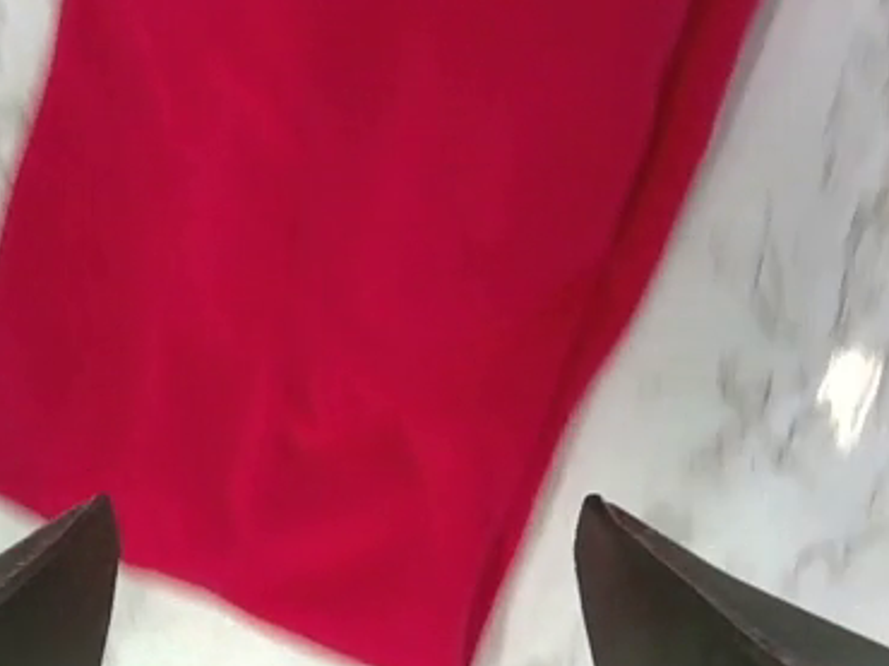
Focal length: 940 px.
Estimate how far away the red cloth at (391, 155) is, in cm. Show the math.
Real size ≈ 16.5 cm
Edges: (60, 19), (655, 264)
Size in pixels = √((655 − 60)² + (264 − 19)²) = 643 px
Distance from the camera = focal length × real size / size in pixels = 940 × 16.5 / 643 = 24.1 cm
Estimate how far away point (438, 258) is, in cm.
23.1
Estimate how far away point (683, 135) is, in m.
0.206
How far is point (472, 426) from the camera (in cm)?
23.9
